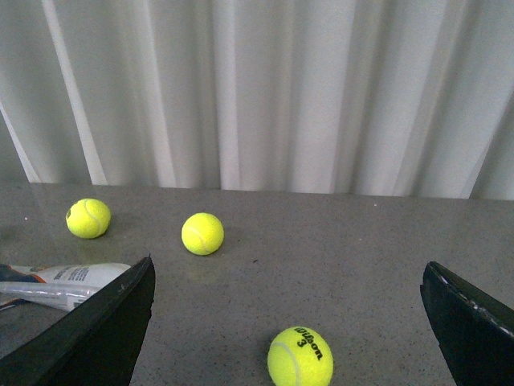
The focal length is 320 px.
to reach the tennis ball at pixel x=300, y=361 do the jaws go right? Write 1 for yes and 0 for no.
Answer:
1
Teleop check — nudging the hand 8 centimetres forward, would it still be short of the tennis ball at pixel x=300, y=361? Write 1 for yes and 0 for no.
Answer:
1
Based on the wrist camera, what up or down move of the end effector aligns it with the tennis ball at pixel x=300, y=361?
Answer:
22.2 centimetres down.
